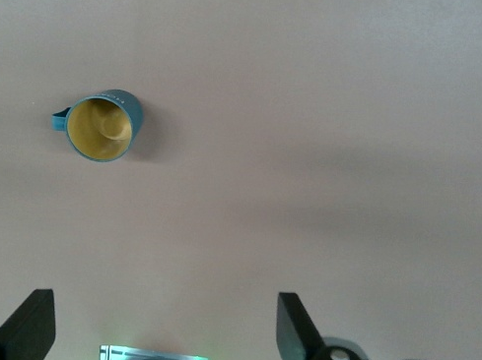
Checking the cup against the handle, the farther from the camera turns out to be the cup.
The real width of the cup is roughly 10.7 centimetres.
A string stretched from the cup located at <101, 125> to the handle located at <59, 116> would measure 8.5 centimetres.
